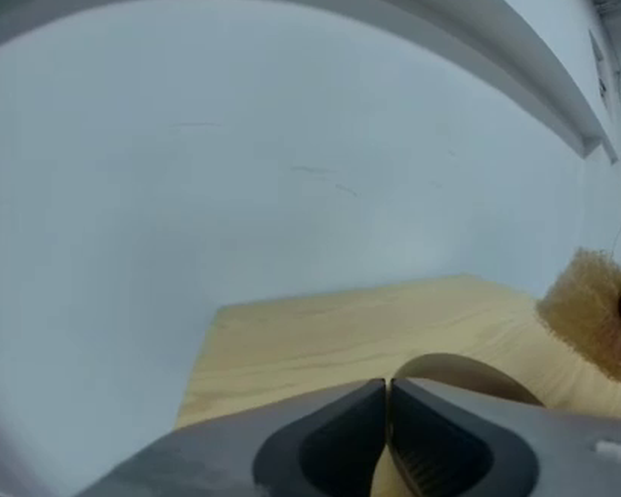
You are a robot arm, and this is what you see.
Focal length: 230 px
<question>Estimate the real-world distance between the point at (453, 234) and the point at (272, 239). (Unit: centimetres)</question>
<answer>Straight line: 44.5 cm.</answer>
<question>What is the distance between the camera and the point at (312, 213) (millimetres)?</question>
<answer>It's roughly 432 mm from the lens.</answer>
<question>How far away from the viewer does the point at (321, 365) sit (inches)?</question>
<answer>Its depth is about 9.3 in.</answer>
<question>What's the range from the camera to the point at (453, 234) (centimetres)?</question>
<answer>Approximately 51.7 cm.</answer>
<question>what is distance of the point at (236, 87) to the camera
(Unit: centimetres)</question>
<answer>It's about 36.0 cm away.</answer>
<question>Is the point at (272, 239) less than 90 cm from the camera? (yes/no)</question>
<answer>Yes.</answer>
